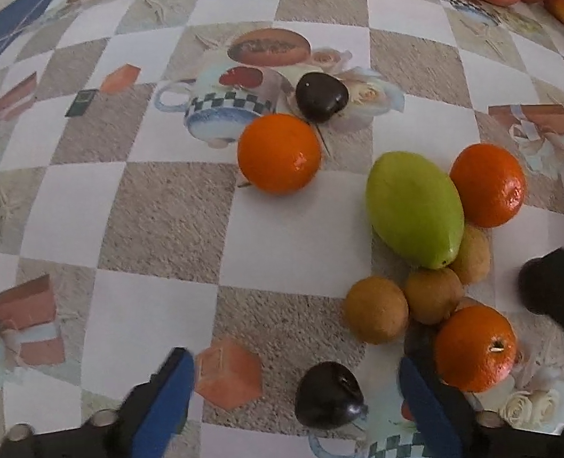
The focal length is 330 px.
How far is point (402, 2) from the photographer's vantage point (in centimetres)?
20.6

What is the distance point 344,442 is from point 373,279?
7.0 cm

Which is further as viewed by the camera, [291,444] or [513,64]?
[513,64]

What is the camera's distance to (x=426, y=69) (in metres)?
0.180

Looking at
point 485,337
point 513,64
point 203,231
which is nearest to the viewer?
point 485,337

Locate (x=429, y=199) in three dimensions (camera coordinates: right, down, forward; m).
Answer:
(0.055, -0.012, 0.113)

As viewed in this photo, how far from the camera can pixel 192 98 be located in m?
0.179

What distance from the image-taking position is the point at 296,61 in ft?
0.608

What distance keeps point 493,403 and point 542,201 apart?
0.119m

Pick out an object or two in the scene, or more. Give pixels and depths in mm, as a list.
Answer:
- orange (474, 347): 100 mm
- dark plum (330, 396): 104 mm

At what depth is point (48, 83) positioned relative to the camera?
0.655 ft

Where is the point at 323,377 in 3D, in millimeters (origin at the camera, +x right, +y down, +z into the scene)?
(15, 53, 108)

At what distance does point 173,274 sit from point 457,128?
0.563 feet

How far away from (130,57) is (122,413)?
0.746ft

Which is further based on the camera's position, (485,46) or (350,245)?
(485,46)

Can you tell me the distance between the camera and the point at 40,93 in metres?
0.198

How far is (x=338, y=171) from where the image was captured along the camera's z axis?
157mm

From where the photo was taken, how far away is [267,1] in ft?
0.683
